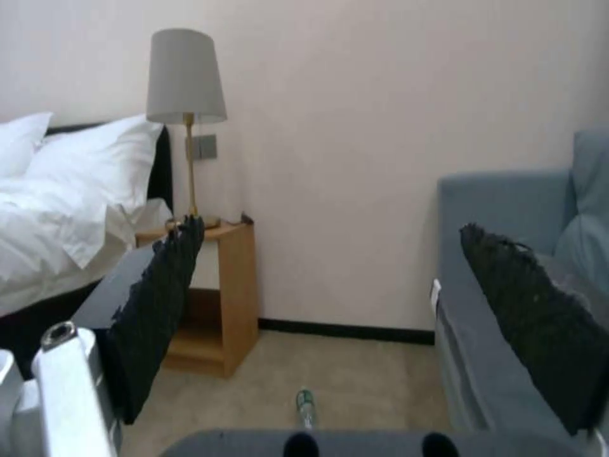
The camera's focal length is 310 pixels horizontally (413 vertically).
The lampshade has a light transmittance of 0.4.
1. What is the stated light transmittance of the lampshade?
It is 0.4.
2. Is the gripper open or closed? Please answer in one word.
Open
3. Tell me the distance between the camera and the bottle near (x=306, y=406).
About 0.98 meters.
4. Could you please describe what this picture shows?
The picture shows a room seen from a gripper's camera, with a bed made up in white linen, a lamp on a wooden nightstand, a blue-grey sofa and a small bottle on the carpet.
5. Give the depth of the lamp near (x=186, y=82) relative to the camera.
Approximately 1.17 meters.
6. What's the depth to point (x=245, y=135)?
The camera is 1.53 meters from point (x=245, y=135).
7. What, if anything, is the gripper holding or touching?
The gripper is not holding or touching anything.
